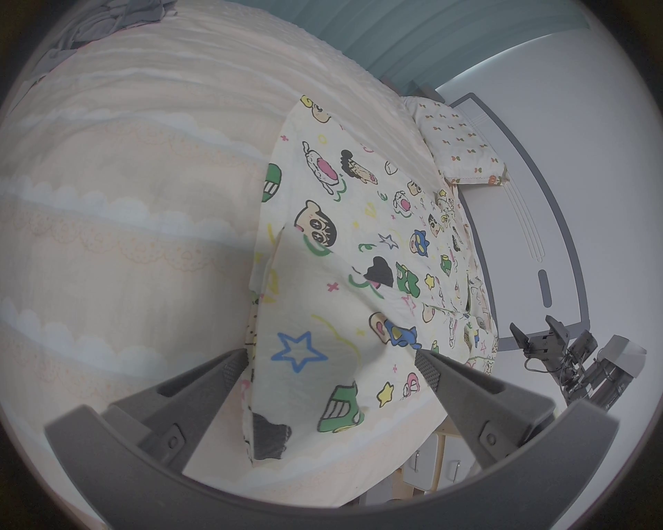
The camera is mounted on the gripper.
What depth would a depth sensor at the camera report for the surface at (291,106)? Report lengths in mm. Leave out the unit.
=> 165
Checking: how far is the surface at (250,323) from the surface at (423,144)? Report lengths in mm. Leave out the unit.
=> 893
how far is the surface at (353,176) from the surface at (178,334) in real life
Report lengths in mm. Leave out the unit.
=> 212
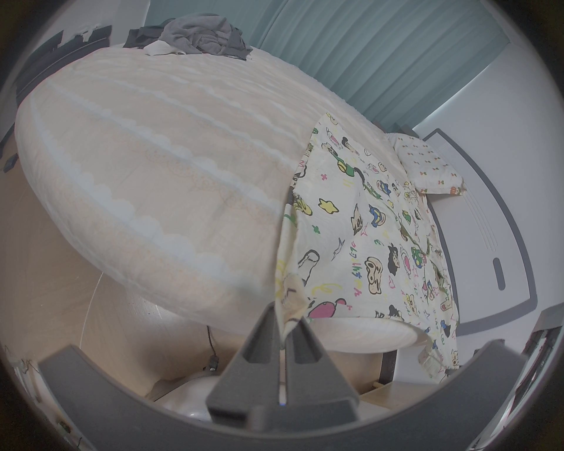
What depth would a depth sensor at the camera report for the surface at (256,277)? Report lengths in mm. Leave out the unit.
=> 117
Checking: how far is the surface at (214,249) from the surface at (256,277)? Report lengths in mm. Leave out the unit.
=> 39
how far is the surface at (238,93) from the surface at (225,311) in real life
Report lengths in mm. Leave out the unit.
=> 340
